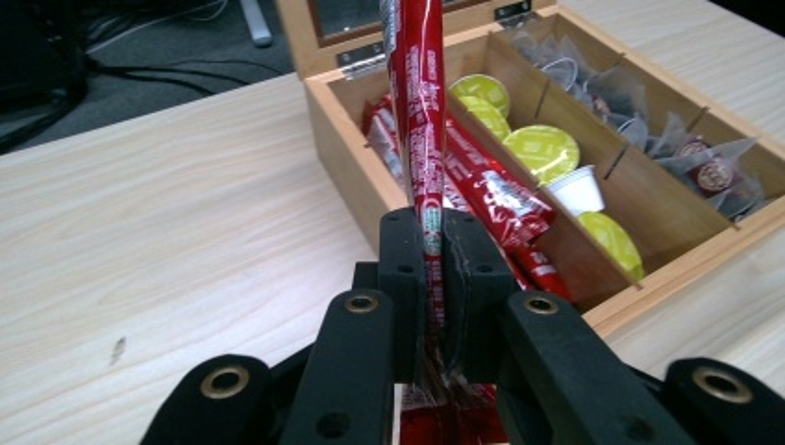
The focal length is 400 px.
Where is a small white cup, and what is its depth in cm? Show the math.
Pixel: (573, 190)
Edges: (569, 174), (579, 211)
Apparent size = sqrt((579 - 569)**2 + (211 - 174)**2) = 38 px
Physical size ~ 2.3 cm
Depth = focal length * physical size / apparent size = 400 * 2.3 / 38 = 24.2 cm
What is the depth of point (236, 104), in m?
0.373
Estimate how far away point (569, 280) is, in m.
0.220
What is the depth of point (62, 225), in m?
0.293
